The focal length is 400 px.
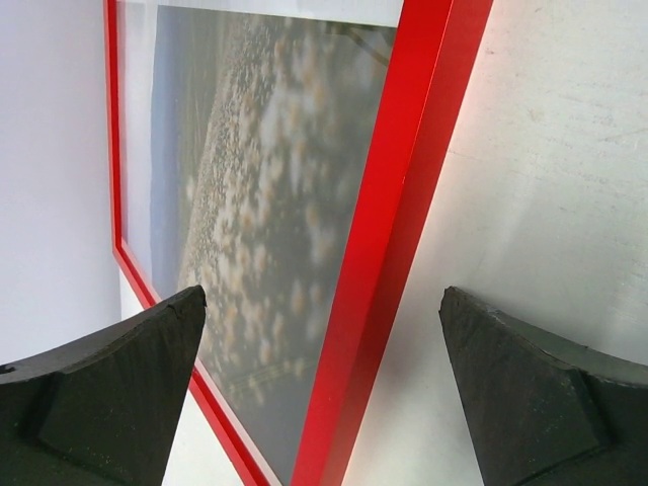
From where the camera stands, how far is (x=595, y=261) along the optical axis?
0.348ft

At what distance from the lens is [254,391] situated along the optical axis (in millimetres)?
274

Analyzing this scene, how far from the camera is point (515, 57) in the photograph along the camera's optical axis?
0.12 meters

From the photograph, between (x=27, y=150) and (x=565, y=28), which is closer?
(x=565, y=28)

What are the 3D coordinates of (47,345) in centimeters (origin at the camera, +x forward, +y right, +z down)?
(59.1, -42.1, 14.5)

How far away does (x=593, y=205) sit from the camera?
4.14 inches

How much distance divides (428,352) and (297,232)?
91 mm

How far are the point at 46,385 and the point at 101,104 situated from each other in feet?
1.76

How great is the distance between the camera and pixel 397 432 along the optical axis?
0.562ft

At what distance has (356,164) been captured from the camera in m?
0.17

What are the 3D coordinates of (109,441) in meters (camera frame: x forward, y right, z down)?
(0.085, -0.047, 0.042)

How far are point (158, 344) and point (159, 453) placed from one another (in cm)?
3.1

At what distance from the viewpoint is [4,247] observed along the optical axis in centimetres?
50.4

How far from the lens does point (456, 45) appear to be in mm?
114

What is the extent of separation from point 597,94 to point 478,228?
4.9 cm

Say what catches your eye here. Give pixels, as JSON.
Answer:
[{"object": "red rail", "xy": [405, 203]}]

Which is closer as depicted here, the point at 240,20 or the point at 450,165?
the point at 450,165

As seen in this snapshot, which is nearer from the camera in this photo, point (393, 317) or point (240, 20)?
point (393, 317)
